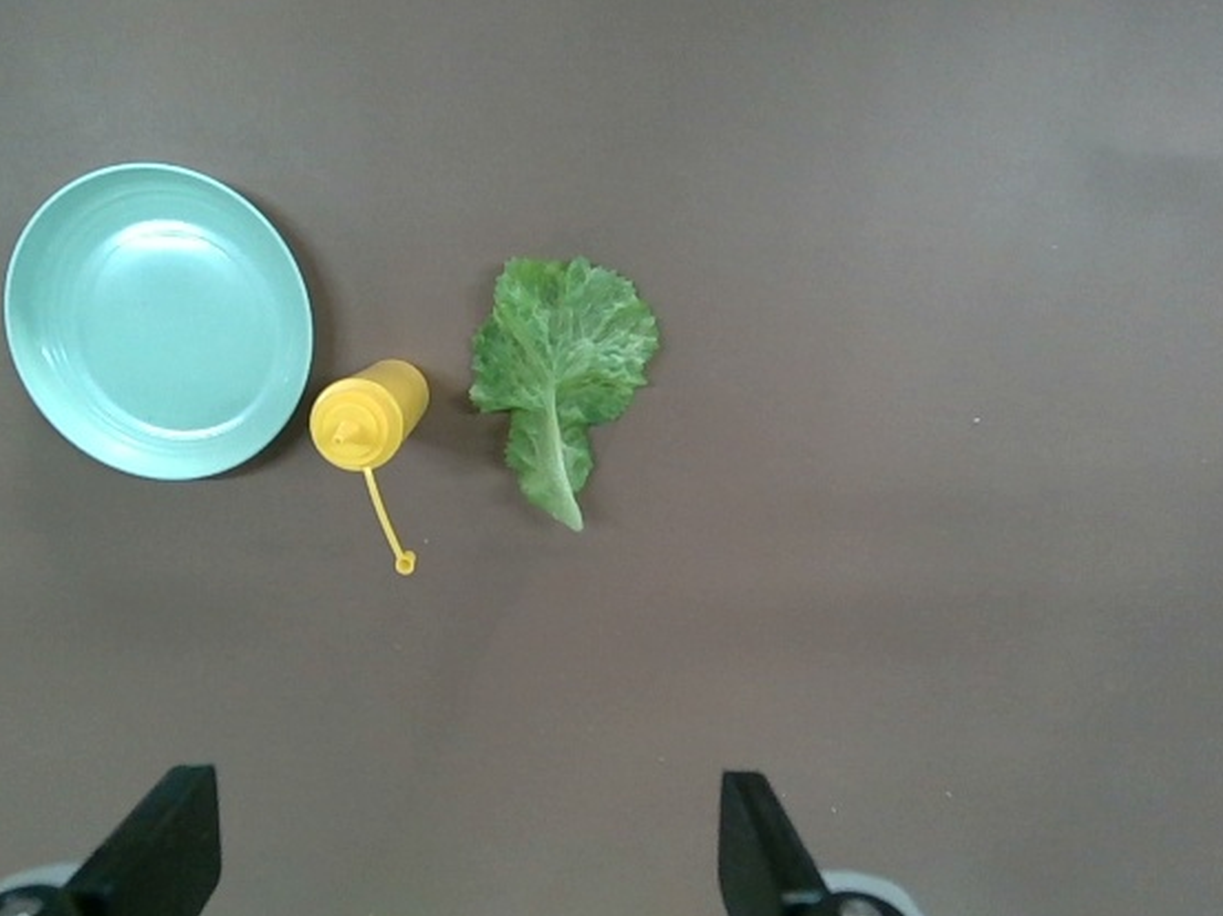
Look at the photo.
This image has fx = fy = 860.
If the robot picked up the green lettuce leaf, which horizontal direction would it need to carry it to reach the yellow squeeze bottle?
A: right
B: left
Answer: B
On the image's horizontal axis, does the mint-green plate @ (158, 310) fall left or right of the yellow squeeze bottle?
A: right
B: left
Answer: B
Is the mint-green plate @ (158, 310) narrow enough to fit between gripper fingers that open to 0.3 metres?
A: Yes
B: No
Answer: A
